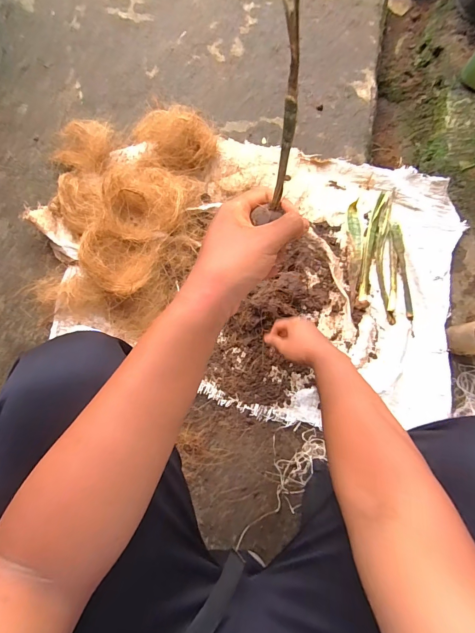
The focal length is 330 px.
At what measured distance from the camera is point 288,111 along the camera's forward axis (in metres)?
0.252

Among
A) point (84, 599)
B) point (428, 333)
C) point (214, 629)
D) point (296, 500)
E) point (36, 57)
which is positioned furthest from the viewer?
point (36, 57)

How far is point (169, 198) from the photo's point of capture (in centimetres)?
69.8

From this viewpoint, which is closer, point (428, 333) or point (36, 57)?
point (428, 333)

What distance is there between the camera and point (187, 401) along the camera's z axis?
11.67 inches

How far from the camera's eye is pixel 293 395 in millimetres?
761

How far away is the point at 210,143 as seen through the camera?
79.7 cm

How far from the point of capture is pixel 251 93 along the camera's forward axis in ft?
2.955

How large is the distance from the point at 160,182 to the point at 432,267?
0.675 m

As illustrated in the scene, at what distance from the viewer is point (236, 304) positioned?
0.973ft

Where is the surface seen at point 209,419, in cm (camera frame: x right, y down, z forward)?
(-6.3, 22.3, 73.5)

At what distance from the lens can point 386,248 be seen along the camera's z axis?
32.58 inches

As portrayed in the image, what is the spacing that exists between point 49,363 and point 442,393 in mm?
764

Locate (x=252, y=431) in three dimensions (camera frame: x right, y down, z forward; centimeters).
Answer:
(3.0, 24.8, 73.8)

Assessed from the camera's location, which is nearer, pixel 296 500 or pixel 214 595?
pixel 214 595

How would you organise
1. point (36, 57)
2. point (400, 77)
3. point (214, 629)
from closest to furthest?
point (214, 629)
point (36, 57)
point (400, 77)

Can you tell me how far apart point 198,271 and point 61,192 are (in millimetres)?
636

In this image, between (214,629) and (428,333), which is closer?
(214,629)

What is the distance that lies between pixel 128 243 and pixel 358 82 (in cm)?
78.8

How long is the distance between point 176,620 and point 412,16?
167.3cm

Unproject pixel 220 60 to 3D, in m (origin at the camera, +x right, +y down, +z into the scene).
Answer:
(-0.052, -0.737, 0.920)

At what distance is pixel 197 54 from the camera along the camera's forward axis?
0.918m

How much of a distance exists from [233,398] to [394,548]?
0.476m
